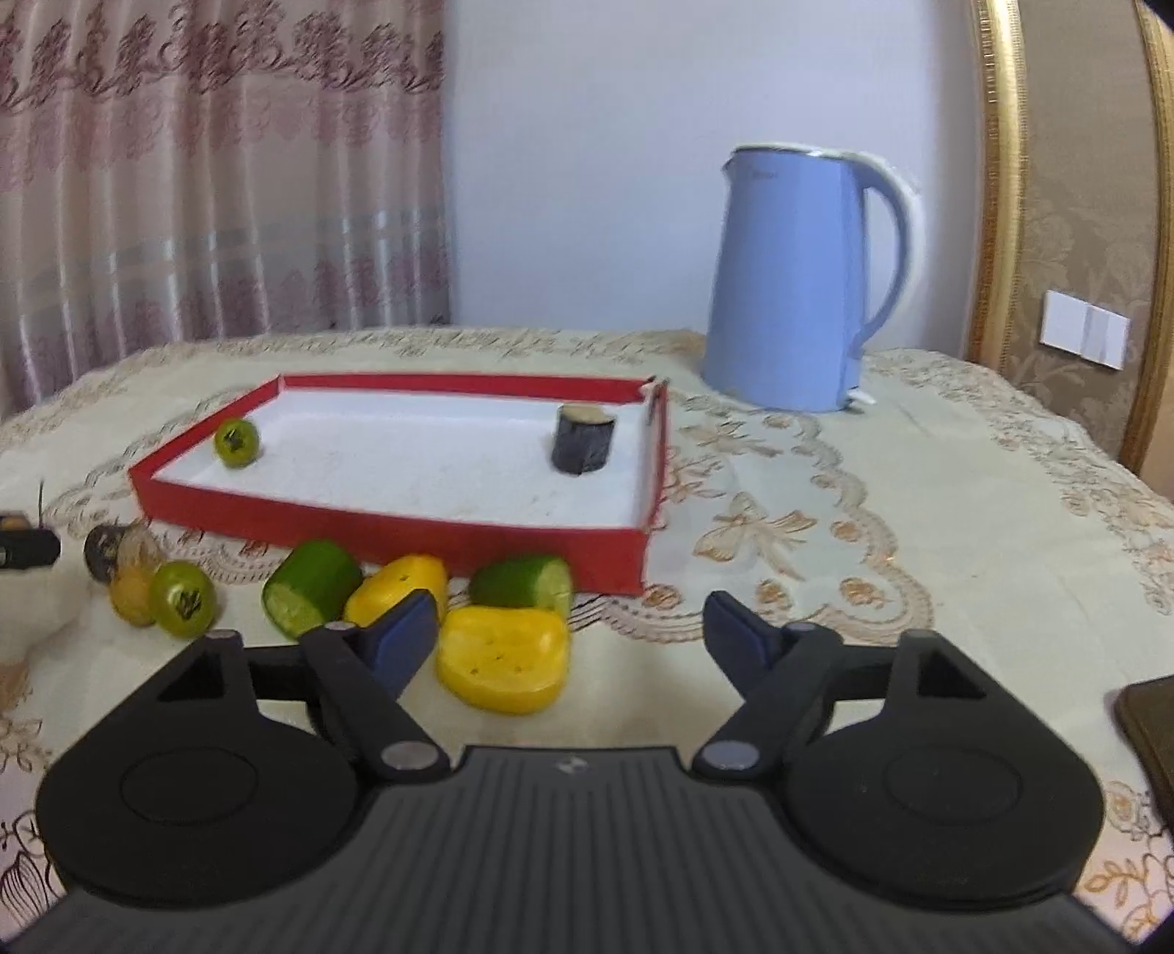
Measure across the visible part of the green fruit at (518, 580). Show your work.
True size ~ 4.0 cm
Opposite edges: (475, 573), (574, 590)
Size in the image = sqrt((574 - 475)**2 + (590 - 573)**2) = 100 px
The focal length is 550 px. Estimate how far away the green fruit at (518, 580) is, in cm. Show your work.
Distance from the camera = focal length * true size / size in the image = 550 * 4.0 / 100 = 22.0 cm
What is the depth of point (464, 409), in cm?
40.1
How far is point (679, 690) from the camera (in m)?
0.185
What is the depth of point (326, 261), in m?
1.115
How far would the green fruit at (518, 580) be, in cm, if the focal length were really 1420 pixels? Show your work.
Distance from the camera = focal length * true size / size in the image = 1420 * 4.0 / 100 = 56.8 cm
